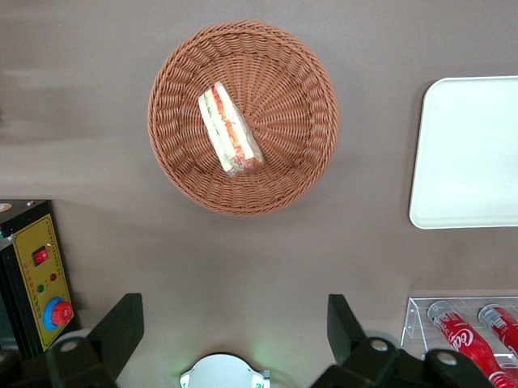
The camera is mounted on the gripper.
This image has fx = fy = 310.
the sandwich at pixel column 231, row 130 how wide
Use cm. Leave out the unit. 5.7
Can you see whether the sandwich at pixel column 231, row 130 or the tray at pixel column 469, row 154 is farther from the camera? tray
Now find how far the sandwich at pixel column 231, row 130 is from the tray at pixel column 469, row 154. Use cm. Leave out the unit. 42.3
